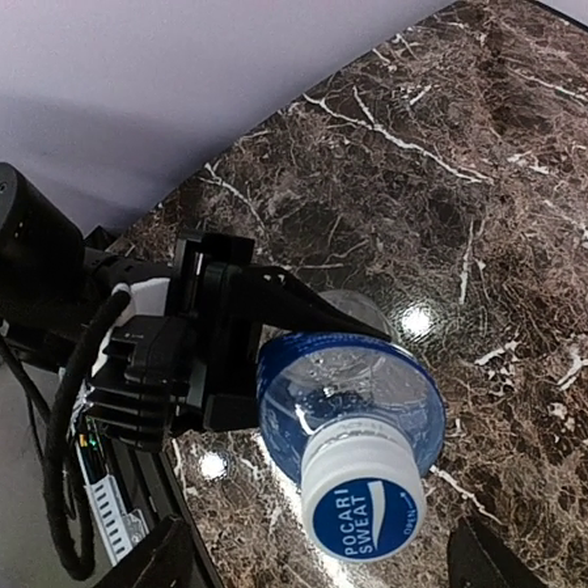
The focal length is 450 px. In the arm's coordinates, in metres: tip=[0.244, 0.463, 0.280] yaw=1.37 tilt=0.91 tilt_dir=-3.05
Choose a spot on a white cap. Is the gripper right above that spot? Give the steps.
White cap: pixel (363, 499)
Where the gripper would land: (325, 541)
Error right in the image: about 0.010 m
Error up in the image: about 0.010 m
Image right, in the arm's axes = (cos(yaw), sin(yaw)) = (cos(1.37), sin(1.37)) = (0.199, 0.980)
Image up, in the arm's axes = (-sin(yaw), cos(yaw)) = (-0.980, 0.199)
Move = error right * image right + error up * image up = 0.010 * (0.199, 0.980) + 0.010 * (-0.980, 0.199) = (-0.008, 0.012) m
Target = tip + move = (0.244, 0.463) + (-0.008, 0.012) = (0.236, 0.475) m
Length of the move = sqrt((-0.008)^2 + 0.012^2) = 0.014 m
Lined up (within 0.02 m)? 0.014 < 0.02, so yes
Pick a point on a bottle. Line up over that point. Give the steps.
Bottle: pixel (366, 431)
Where the gripper would land: (325, 541)
Error right in the image: about 0.009 m
Error up in the image: about 0.027 m
Image right, in the arm's axes = (cos(yaw), sin(yaw)) = (cos(1.37), sin(1.37)) = (0.199, 0.980)
Image up, in the arm's axes = (-sin(yaw), cos(yaw)) = (-0.980, 0.199)
Move = error right * image right + error up * image up = 0.009 * (0.199, 0.980) + 0.027 * (-0.980, 0.199) = (-0.025, 0.014) m
Target = tip + move = (0.244, 0.463) + (-0.025, 0.014) = (0.219, 0.477) m
Length of the move = sqrt((-0.025)^2 + 0.014^2) = 0.029 m
Lined up already (within 0.02 m)? 0.029 >= 0.02, so no
